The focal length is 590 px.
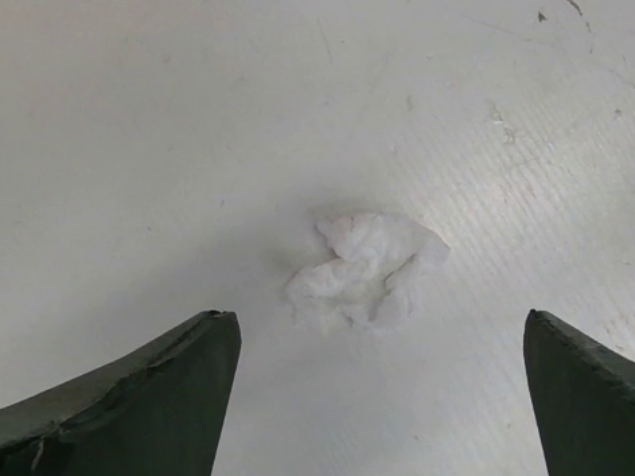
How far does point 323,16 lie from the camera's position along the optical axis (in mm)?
294

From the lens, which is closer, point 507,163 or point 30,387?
point 507,163

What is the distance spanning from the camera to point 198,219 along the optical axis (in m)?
0.30

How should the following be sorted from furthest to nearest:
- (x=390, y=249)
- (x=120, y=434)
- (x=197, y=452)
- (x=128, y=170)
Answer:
(x=128, y=170), (x=390, y=249), (x=197, y=452), (x=120, y=434)

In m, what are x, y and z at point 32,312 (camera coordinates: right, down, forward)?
(-0.141, 0.038, 0.307)

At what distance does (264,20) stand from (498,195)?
14.5 centimetres

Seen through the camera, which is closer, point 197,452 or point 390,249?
point 197,452

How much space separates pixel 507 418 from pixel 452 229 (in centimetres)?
9.9

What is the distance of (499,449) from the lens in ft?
0.93

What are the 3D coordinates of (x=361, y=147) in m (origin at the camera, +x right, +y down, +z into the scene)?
(0.022, -0.045, 0.291)

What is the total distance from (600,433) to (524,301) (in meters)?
0.20

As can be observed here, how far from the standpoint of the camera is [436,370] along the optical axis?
286mm

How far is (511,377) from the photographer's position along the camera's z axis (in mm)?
282

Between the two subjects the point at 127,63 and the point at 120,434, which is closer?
the point at 120,434

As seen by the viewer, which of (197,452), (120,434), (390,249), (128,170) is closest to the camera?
(120,434)

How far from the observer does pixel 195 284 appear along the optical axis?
0.30m

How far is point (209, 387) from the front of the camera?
13.3 centimetres

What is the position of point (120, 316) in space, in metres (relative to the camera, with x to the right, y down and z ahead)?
(-0.097, 0.039, 0.303)

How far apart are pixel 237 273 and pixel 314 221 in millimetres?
46

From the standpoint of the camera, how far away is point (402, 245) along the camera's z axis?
10.90 inches

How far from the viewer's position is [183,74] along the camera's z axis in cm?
30.1

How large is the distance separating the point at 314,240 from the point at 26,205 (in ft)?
0.47
